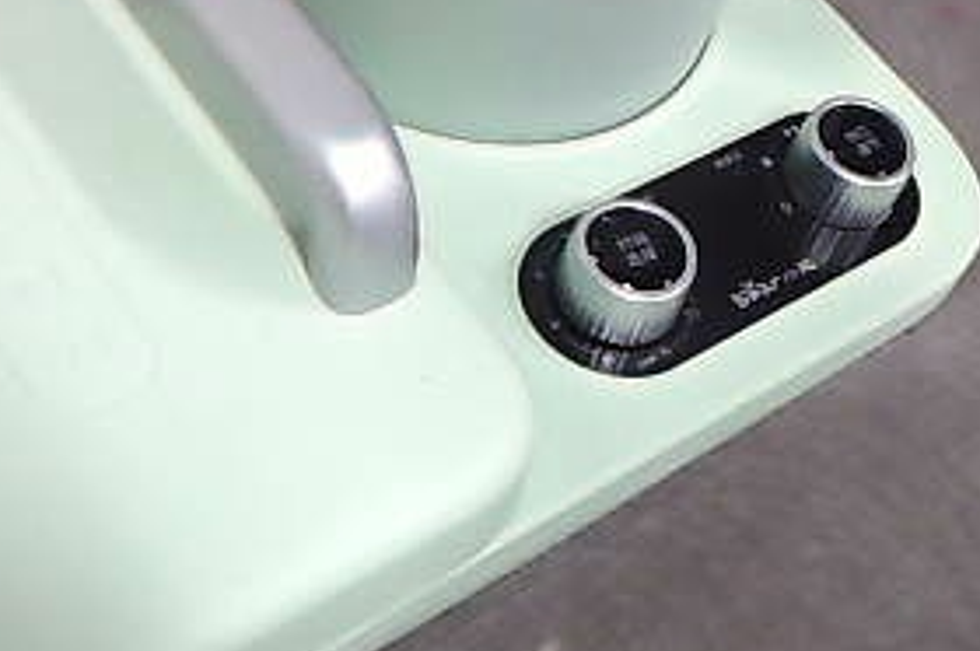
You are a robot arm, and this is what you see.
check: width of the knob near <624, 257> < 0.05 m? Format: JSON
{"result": true}
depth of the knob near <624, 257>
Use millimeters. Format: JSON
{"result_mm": 394}
